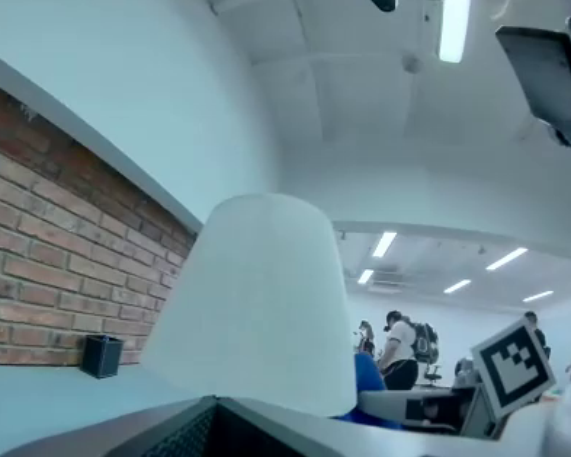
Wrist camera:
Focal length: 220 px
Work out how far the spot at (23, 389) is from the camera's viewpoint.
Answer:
15.9 cm
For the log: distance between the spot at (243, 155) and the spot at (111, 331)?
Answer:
134.0 cm
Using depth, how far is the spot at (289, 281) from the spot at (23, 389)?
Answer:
59.8 cm
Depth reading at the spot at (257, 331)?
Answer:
13.5 cm
